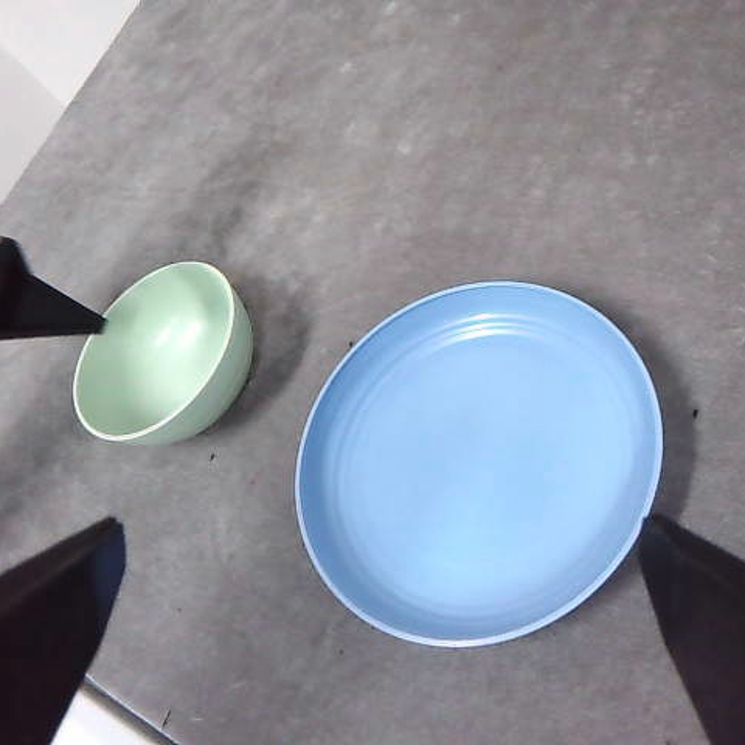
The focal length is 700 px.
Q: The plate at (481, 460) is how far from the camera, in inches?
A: 14.8 inches
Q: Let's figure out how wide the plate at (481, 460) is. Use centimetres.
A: 19.0 centimetres
